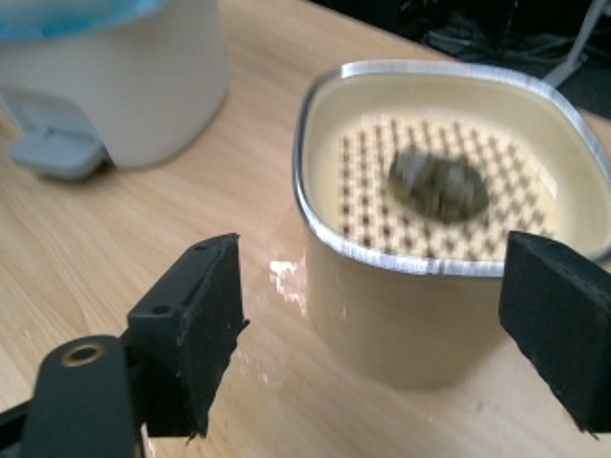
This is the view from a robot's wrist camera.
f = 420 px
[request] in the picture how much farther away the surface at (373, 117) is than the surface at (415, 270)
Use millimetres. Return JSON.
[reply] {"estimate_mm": 89}
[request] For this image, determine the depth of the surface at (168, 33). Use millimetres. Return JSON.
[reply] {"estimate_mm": 312}
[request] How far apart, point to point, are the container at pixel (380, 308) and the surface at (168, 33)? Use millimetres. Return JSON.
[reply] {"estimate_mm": 259}
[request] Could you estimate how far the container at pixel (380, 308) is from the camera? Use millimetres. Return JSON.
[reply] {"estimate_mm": 180}
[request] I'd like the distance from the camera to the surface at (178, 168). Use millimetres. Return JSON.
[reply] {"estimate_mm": 372}
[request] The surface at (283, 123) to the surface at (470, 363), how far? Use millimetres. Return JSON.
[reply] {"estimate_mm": 284}
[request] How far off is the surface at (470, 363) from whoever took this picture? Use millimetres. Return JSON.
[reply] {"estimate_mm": 225}
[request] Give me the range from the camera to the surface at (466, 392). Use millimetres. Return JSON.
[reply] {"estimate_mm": 242}
